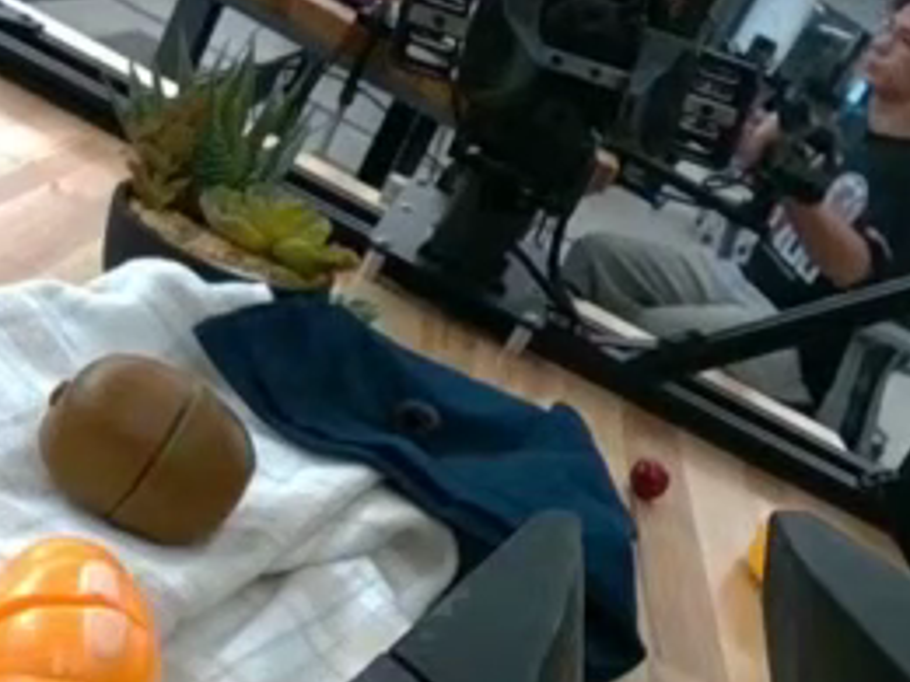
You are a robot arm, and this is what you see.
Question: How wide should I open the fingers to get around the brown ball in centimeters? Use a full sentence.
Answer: From the image, the width of the brown ball is estimated at 6.7cm.

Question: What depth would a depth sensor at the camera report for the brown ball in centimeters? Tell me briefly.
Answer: The camera depth at the brown ball is 35.4cm.

